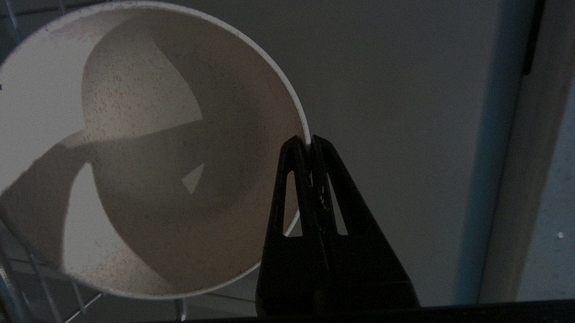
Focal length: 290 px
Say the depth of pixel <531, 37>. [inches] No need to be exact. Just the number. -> 7
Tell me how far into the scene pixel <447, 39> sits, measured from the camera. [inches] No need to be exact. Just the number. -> 7
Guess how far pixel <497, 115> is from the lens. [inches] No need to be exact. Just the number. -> 8
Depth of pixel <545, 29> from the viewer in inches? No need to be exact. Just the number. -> 6
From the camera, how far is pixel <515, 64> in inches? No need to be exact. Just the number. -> 7
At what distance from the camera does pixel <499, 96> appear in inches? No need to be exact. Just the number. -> 7
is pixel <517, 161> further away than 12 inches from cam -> No.
